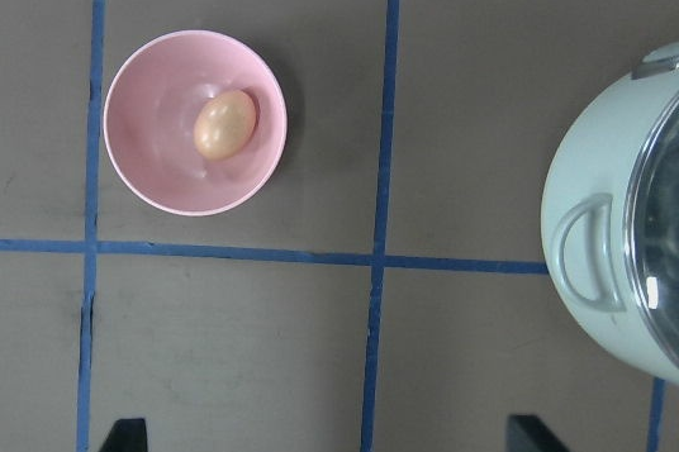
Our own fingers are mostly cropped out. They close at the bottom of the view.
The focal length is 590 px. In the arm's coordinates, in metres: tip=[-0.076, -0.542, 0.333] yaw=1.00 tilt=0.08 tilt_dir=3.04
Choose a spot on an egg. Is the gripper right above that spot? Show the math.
Egg: pixel (227, 119)
Going straight down, the gripper lands at: (306, 273)
Gap right in the picture ≈ -0.061 m
Gap up in the picture ≈ 0.126 m
Picture right, in the arm's axes = (cos(yaw), sin(yaw)) = (cos(1.00), sin(1.00)) = (0.540, 0.841)
Picture up, in the arm's axes = (-sin(yaw), cos(yaw)) = (-0.841, 0.540)
Move = gap right * picture right + gap up * picture up = -0.061 * (0.540, 0.841) + 0.126 * (-0.841, 0.540) = (-0.139, 0.017) m
Target = tip + move = (-0.076, -0.542) + (-0.139, 0.017) = (-0.215, -0.525) m
Length of the move = sqrt((-0.139)^2 + 0.017^2) = 0.140 m
Lined up (within 0.02 m)? 0.140 >= 0.02, so no
